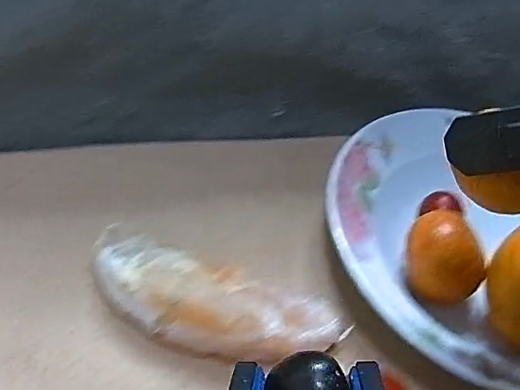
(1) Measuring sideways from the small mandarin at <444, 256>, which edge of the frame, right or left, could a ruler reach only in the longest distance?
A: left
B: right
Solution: A
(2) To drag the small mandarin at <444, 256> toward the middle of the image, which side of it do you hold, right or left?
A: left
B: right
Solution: A
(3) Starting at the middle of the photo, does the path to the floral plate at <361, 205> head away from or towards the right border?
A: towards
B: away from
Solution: A
